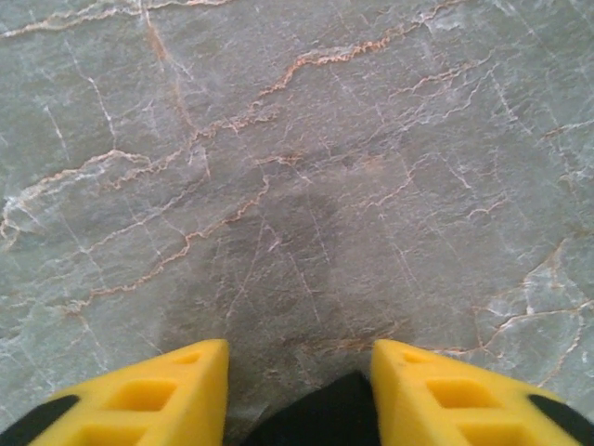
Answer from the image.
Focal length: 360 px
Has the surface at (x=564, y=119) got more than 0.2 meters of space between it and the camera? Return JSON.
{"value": false}
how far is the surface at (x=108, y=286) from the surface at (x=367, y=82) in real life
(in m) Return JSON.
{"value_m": 0.088}
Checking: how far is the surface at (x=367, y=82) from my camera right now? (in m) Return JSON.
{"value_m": 0.099}
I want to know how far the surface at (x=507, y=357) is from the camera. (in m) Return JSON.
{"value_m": 0.098}
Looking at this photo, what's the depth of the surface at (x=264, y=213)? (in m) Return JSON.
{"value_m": 0.096}
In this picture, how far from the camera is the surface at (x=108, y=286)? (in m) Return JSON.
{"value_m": 0.093}
